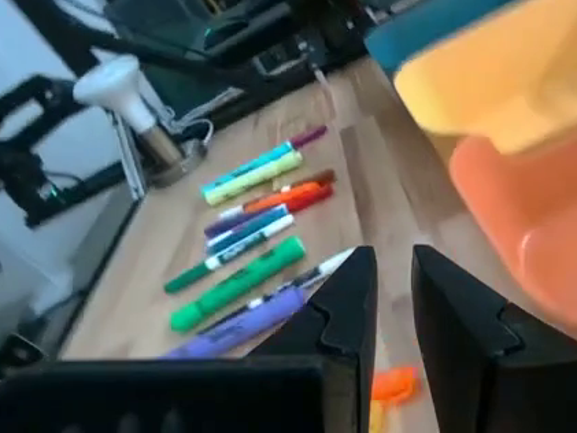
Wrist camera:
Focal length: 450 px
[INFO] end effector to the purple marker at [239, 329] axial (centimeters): 16
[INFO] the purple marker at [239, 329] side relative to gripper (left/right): left
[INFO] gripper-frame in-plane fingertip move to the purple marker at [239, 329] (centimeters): left by 9, down by 15
